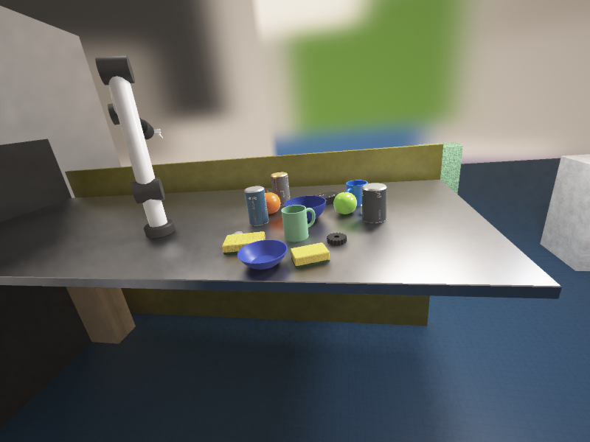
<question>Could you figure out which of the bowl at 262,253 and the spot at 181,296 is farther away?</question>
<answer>The spot at 181,296.</answer>
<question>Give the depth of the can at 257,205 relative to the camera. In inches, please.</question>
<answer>36.5 in.</answer>
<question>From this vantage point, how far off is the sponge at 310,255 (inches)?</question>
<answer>26.8 in.</answer>
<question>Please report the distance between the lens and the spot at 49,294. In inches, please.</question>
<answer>59.7 in.</answer>
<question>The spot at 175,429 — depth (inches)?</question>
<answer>47.6 in.</answer>
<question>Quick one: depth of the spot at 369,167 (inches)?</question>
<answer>52.2 in.</answer>
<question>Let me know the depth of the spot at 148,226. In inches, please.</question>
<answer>37.7 in.</answer>
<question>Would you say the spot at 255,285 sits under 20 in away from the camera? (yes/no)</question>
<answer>No.</answer>
